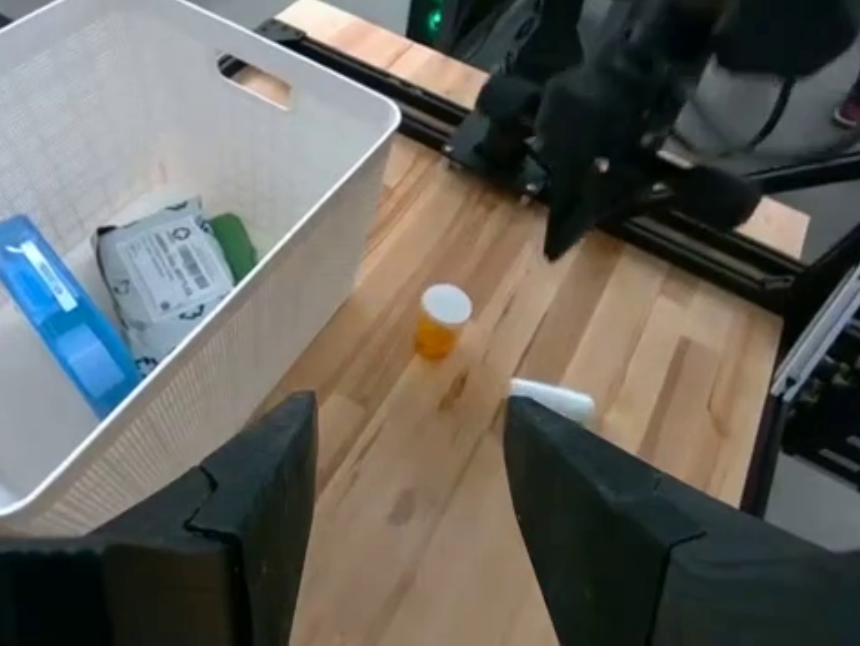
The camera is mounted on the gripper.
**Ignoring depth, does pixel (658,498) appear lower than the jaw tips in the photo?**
Yes.

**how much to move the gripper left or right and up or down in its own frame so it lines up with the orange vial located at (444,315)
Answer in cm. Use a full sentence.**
To center the orange vial located at (444,315) on the tool axis, the gripper moves 5.7cm to the right and 11.6cm down.

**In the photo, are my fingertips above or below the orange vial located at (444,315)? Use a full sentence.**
The fingertips appear below the orange vial located at (444,315) in the photo.

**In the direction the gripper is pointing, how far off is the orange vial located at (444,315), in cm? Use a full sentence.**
Depth-wise, along the approach, the orange vial located at (444,315) lies in front of the fingers by 39.4cm.

